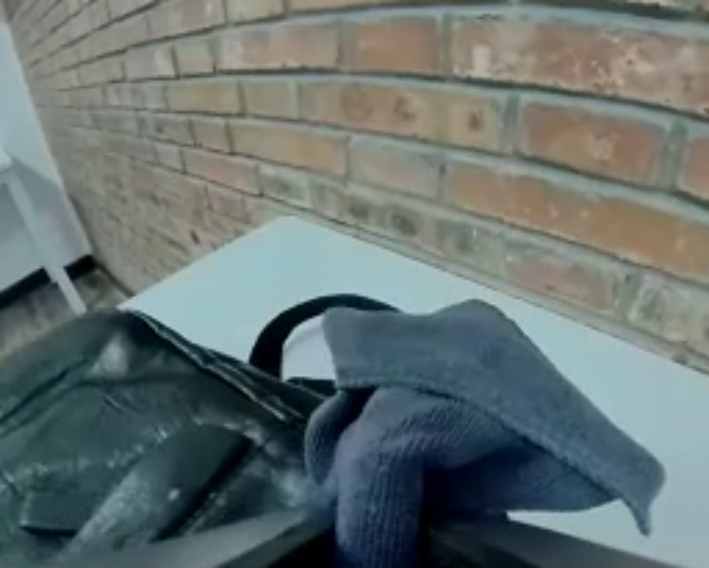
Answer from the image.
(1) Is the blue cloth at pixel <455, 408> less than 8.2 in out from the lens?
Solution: Yes.
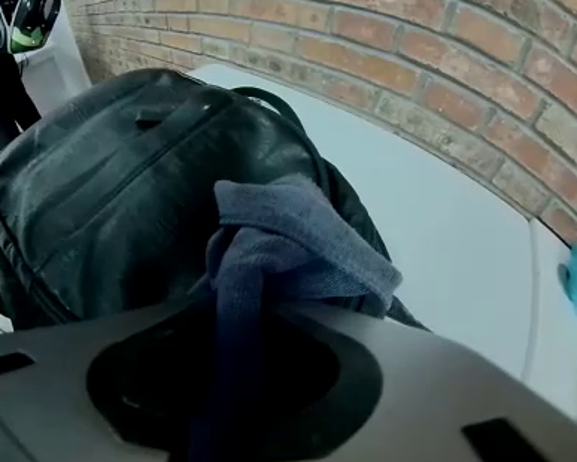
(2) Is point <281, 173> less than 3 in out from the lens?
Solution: No.
